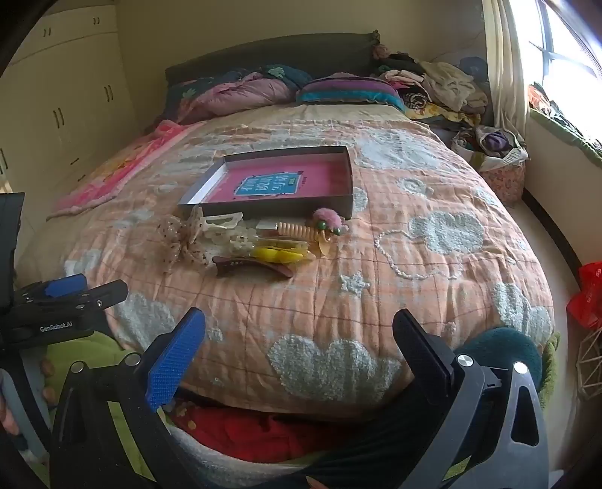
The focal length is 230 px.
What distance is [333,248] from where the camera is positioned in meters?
0.310

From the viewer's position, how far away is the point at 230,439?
8.67 inches

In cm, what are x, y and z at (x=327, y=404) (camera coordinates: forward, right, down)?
(22.6, 3.4, 18.8)

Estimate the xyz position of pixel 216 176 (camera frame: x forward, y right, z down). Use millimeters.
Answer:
(496, -191, -163)

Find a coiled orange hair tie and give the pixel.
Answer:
[295, 229]

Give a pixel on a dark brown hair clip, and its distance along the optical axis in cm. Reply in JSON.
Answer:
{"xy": [251, 267], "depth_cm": 30.1}

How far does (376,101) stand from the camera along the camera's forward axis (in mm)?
1066

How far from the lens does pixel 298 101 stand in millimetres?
1150

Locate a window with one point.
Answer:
(563, 56)

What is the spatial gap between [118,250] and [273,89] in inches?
51.99

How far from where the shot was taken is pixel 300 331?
9.36 inches

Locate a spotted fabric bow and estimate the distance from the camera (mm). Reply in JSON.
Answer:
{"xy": [184, 240], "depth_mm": 314}

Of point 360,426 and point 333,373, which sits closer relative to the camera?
point 333,373

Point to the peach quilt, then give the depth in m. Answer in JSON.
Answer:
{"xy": [414, 263], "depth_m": 0.272}

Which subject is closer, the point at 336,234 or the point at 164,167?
the point at 336,234

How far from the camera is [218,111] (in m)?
1.254

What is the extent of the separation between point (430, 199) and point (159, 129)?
5.002ft

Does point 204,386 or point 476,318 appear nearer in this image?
point 476,318

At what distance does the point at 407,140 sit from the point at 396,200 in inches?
14.80

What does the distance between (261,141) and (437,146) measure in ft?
1.824

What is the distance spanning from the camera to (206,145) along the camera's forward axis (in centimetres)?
74.1

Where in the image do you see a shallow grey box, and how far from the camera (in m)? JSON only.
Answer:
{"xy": [276, 205], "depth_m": 0.339}

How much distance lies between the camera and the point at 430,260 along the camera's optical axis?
271 millimetres
